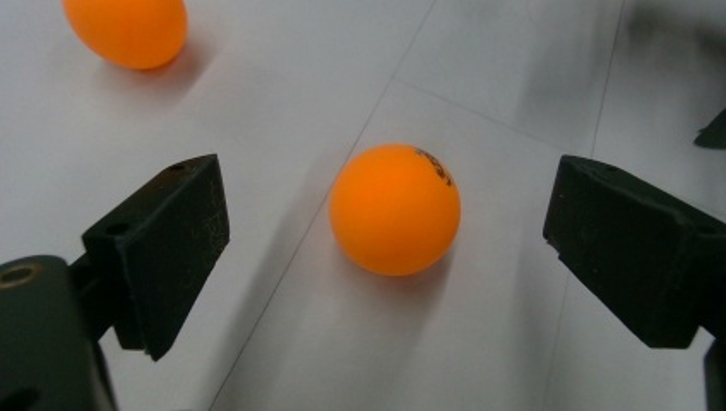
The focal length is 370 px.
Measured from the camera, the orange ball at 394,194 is 0.098 m away.
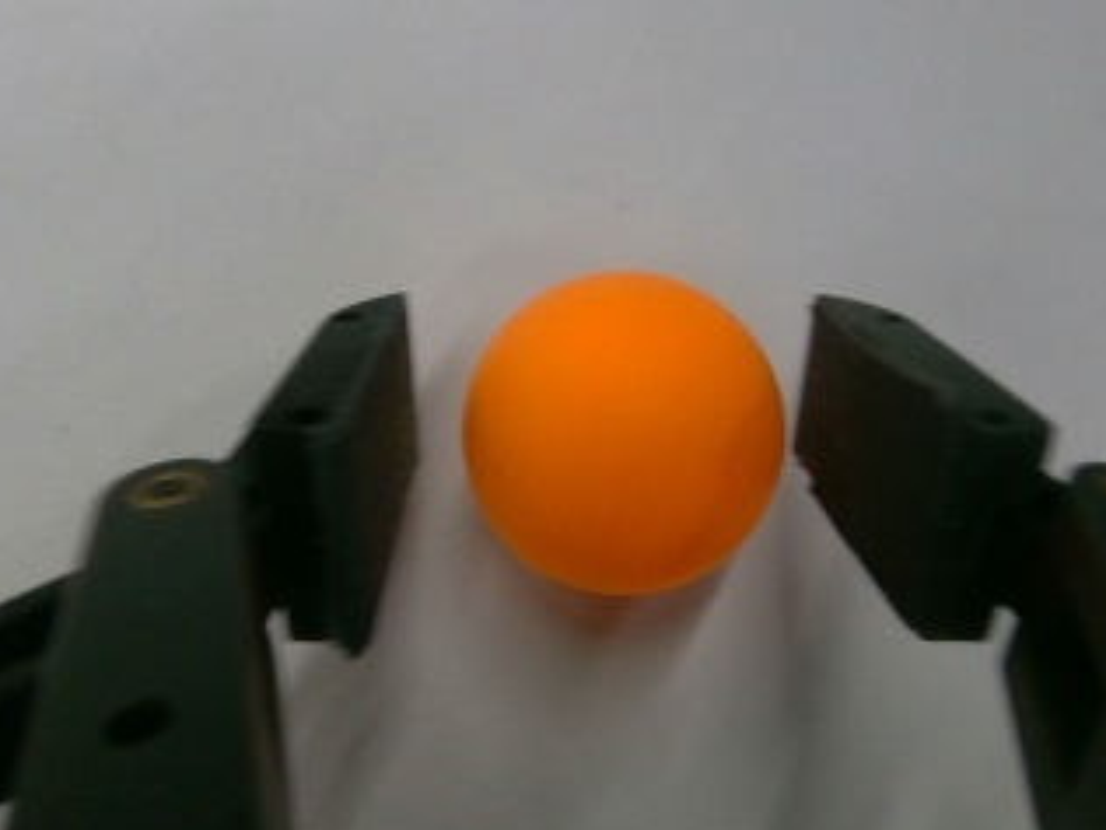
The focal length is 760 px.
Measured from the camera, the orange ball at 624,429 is 0.078 m away.
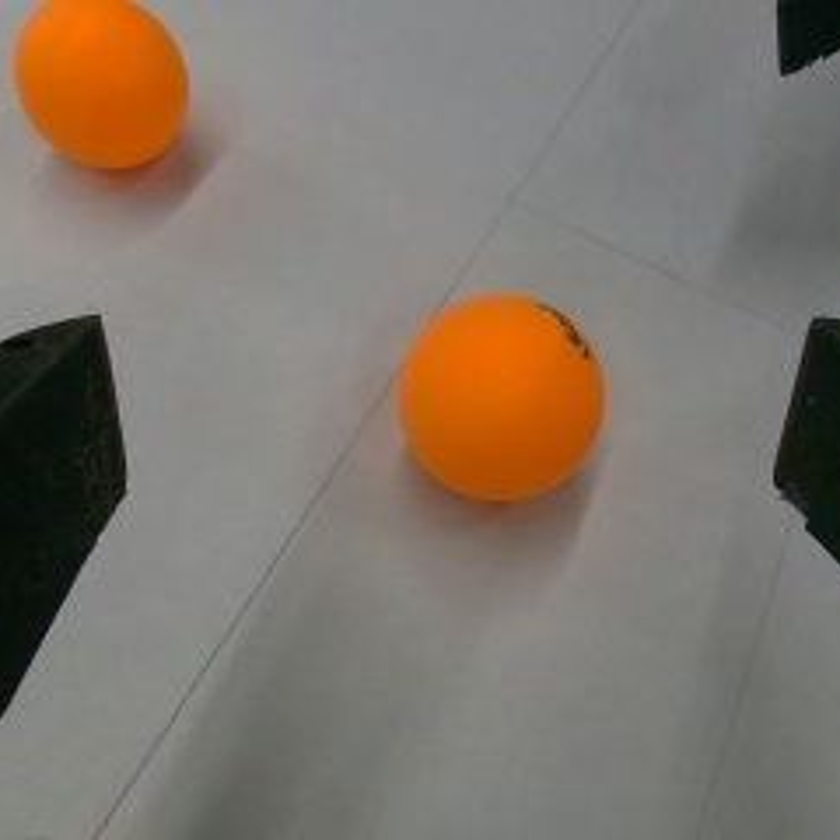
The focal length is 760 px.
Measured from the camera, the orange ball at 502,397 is 0.133 m away.
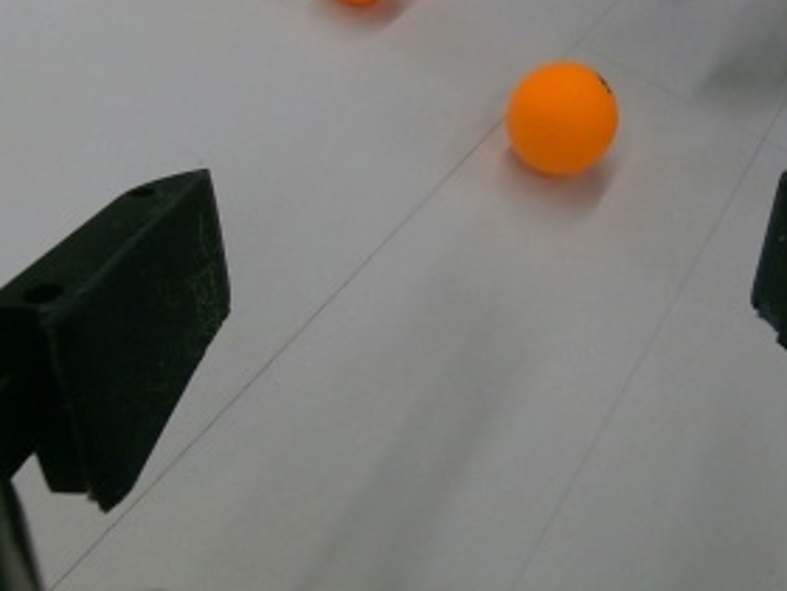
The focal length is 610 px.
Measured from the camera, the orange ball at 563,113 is 0.206 m away.
